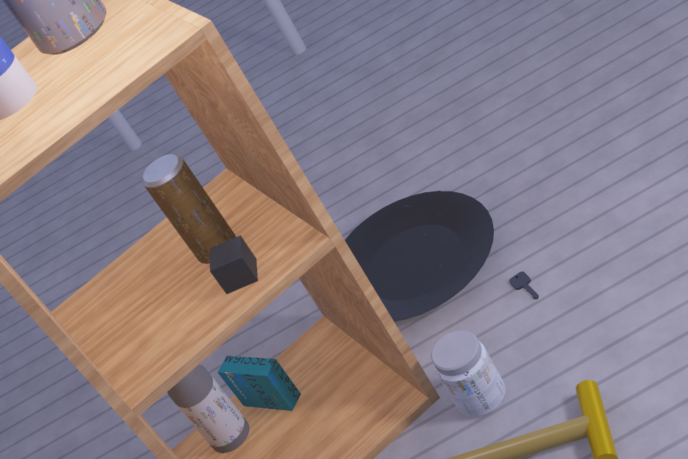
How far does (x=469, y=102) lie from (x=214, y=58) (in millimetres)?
834

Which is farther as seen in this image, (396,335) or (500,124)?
(500,124)

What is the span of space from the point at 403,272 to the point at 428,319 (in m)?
0.109

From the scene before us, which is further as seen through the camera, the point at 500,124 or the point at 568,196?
the point at 500,124

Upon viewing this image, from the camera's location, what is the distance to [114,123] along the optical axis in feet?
7.353

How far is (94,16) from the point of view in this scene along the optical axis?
120.1cm

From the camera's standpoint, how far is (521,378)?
1.434 m

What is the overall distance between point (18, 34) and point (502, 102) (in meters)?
1.615

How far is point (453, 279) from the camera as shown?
160.3cm

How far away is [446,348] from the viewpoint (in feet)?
4.553

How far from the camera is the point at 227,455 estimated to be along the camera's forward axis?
1.540 meters

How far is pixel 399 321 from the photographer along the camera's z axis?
5.255ft

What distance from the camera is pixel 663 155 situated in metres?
1.612

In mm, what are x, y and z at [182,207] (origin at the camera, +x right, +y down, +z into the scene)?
(-181, -25, 1286)

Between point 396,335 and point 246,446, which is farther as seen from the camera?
point 246,446

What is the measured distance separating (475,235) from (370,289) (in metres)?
0.347

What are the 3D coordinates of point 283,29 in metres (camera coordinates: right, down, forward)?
(-0.118, -0.391, 2.236)
